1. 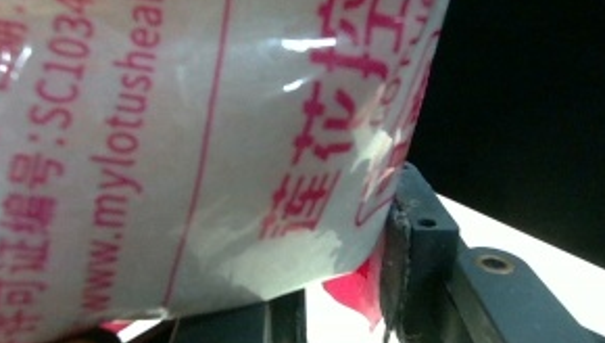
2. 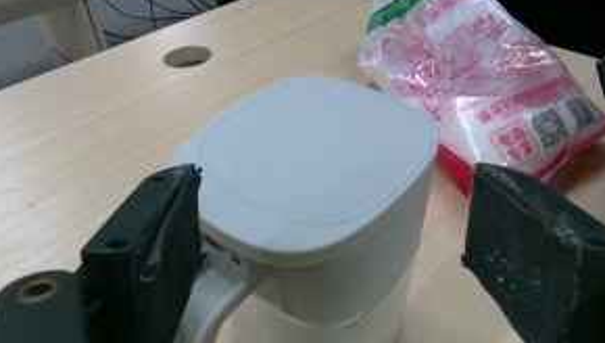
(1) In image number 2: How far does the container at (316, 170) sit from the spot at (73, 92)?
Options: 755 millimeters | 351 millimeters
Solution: 351 millimeters
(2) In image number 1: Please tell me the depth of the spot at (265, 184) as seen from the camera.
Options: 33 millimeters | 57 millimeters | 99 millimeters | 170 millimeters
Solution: 57 millimeters
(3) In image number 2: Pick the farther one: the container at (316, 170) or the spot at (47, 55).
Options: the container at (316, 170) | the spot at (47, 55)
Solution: the spot at (47, 55)
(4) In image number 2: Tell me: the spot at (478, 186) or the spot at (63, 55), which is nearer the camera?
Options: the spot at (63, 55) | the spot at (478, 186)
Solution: the spot at (478, 186)
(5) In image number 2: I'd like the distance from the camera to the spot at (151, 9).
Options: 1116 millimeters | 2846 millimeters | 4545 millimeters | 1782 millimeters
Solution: 1782 millimeters
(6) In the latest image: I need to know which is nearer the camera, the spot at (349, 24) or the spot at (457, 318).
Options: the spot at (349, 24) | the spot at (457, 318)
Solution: the spot at (457, 318)
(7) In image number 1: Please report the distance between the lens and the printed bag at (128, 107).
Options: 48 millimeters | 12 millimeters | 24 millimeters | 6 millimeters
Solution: 48 millimeters
